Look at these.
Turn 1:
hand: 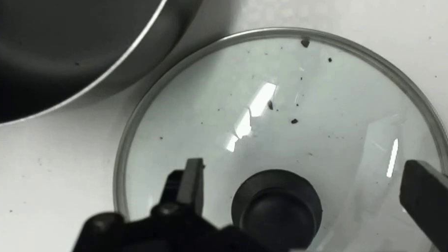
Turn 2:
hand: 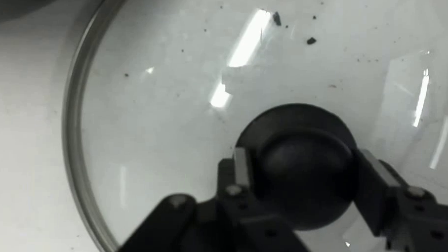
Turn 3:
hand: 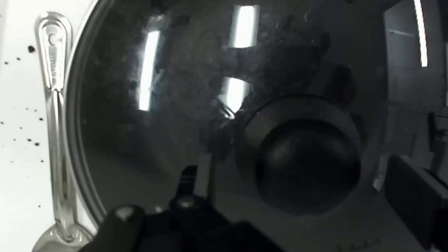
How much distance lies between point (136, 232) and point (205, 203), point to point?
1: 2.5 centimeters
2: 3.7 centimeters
1: 2.5 centimeters
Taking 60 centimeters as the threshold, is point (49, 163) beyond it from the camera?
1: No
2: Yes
1: No
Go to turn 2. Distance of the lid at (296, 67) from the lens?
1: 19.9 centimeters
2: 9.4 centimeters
1: 19.9 centimeters
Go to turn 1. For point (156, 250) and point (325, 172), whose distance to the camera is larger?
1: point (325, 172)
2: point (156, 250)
1: point (325, 172)
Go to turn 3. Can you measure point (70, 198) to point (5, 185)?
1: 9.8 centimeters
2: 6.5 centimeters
2: 6.5 centimeters
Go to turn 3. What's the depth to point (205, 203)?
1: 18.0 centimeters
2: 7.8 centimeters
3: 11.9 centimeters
3: 11.9 centimeters
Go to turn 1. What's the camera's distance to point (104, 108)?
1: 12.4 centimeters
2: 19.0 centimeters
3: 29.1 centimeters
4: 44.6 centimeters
3: 29.1 centimeters
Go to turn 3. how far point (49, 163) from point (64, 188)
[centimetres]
2.7 centimeters
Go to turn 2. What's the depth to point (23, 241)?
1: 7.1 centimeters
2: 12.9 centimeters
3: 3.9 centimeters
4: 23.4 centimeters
4: 23.4 centimeters
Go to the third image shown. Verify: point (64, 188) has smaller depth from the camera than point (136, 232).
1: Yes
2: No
2: No
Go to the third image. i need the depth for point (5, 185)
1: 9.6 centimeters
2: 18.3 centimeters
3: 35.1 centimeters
3: 35.1 centimeters
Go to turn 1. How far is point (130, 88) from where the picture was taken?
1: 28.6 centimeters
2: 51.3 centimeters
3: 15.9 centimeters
1: 28.6 centimeters
